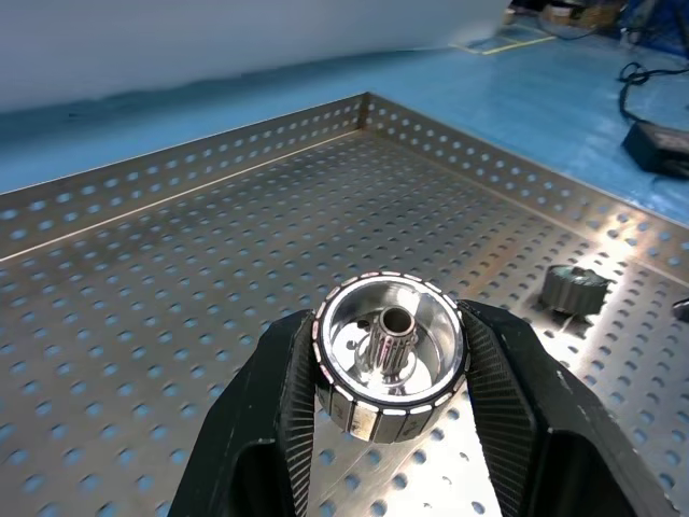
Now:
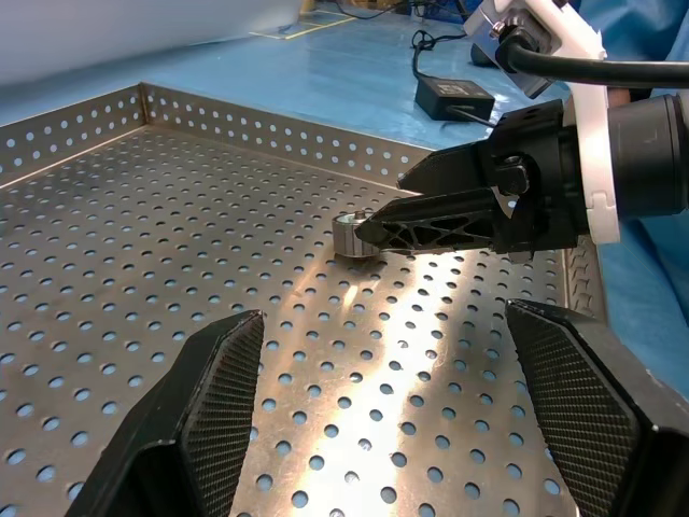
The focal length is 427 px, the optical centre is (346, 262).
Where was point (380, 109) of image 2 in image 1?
[582, 148]
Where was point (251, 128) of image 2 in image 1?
[461, 152]
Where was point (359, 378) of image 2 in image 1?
hidden
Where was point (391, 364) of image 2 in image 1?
hidden
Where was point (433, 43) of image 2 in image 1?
[645, 77]
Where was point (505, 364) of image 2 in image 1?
out of view
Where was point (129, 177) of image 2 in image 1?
[348, 179]
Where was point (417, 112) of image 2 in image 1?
[622, 158]
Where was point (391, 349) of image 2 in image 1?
hidden
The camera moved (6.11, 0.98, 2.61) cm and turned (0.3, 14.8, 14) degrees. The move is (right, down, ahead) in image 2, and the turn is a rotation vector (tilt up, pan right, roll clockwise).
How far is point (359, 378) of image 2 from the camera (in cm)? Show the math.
Match in image 1: hidden, so can't triangulate
Depth by eye ≈ 20.0 cm
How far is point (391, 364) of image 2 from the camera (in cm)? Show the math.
Match in image 1: hidden, so can't triangulate
Depth by eye ≈ 20.9 cm
